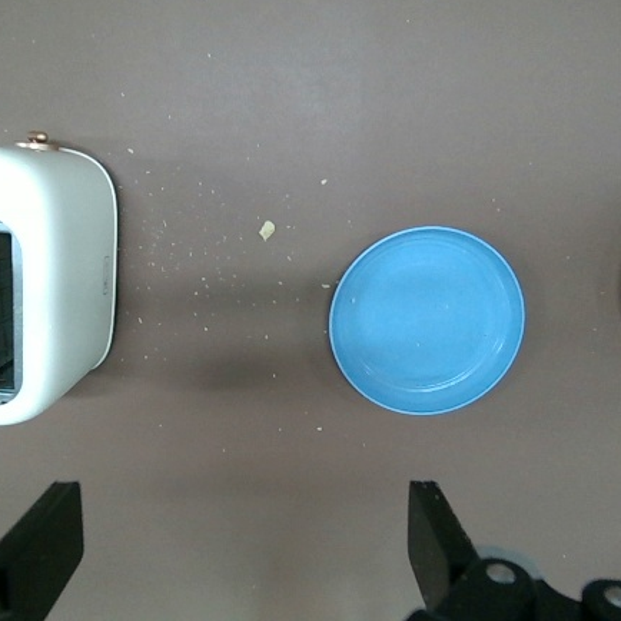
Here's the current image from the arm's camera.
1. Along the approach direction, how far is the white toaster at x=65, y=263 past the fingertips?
The white toaster at x=65, y=263: 27.9 cm.
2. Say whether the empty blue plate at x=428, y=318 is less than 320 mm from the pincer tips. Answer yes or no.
no
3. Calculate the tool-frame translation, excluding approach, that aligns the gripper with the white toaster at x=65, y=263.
Move 16.3 cm to the left and 5.4 cm up.
